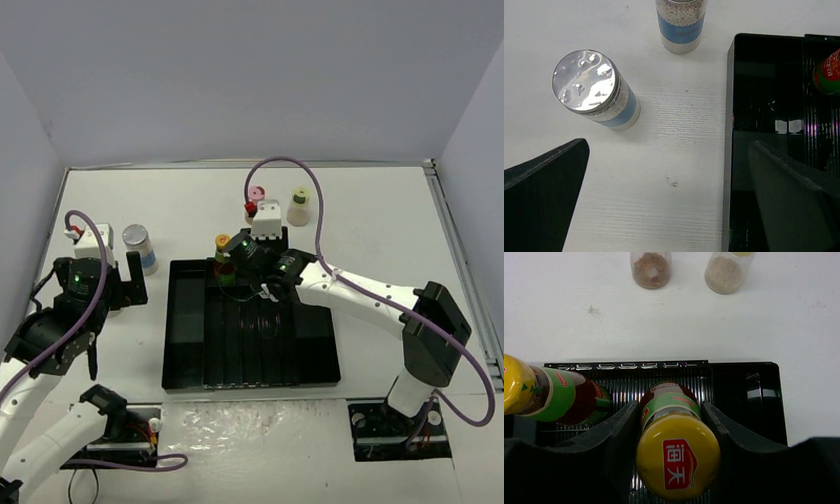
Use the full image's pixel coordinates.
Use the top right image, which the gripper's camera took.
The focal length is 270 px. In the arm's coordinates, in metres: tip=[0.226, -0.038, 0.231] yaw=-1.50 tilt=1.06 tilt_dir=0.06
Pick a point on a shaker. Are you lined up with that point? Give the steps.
Shaker: pixel (590, 86)
Where the gripper would land, going straight down: (673, 156)
Gap right in the picture ~ -0.070 m
Gap up in the picture ~ 0.055 m
Picture right, in the arm's axes = (cos(yaw), sin(yaw)) = (cos(-1.50), sin(-1.50)) = (0.071, -0.997)
Picture up, in the arm's axes = (-sin(yaw), cos(yaw)) = (0.997, 0.071)
Move = gap right * picture right + gap up * picture up = -0.070 * (0.071, -0.997) + 0.055 * (0.997, 0.071) = (0.050, 0.074) m
Target = tip + move = (0.226, -0.038) + (0.050, 0.074) = (0.276, 0.036) m
Length of the move = sqrt(0.050**2 + 0.074**2) = 0.089 m
Lined up (within 0.02 m)? 0.089 >= 0.02, so no
